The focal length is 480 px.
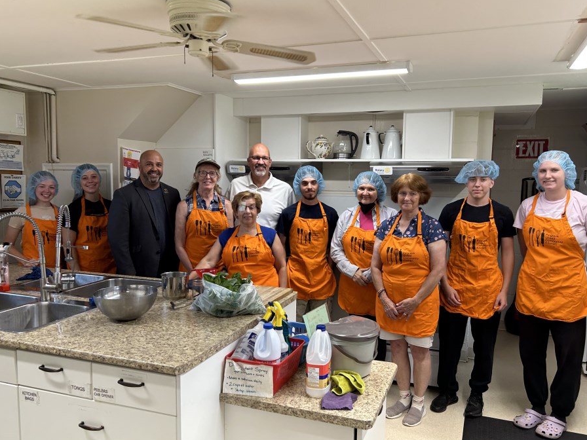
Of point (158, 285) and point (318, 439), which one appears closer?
point (318, 439)

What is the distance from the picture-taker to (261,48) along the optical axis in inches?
79.8

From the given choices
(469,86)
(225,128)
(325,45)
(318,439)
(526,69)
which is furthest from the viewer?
(225,128)

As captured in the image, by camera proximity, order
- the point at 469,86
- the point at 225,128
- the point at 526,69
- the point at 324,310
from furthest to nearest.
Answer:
the point at 225,128 → the point at 469,86 → the point at 526,69 → the point at 324,310

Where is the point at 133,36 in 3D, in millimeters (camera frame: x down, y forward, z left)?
(-886, 2343, 775)

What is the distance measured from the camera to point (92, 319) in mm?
2035

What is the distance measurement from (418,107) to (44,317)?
9.26ft

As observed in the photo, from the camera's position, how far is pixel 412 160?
365cm

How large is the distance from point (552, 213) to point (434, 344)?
4.12 feet

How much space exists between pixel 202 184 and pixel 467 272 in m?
1.85

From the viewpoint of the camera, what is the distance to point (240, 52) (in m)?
2.21

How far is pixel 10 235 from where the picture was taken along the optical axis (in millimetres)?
3229

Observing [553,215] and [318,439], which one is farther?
[553,215]

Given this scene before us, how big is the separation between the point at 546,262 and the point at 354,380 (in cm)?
157

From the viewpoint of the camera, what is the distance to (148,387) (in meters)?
1.60

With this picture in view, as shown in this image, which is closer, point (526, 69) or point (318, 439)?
point (318, 439)

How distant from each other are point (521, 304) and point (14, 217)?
3.34m

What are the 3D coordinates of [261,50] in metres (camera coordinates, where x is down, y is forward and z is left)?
(-0.73, 2.06, 0.14)

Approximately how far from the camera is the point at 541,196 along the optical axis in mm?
2788

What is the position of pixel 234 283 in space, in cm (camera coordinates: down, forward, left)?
(28, 208, 25)

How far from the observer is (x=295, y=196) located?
3.83 metres

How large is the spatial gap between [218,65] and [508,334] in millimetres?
3525

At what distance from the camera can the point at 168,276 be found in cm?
230
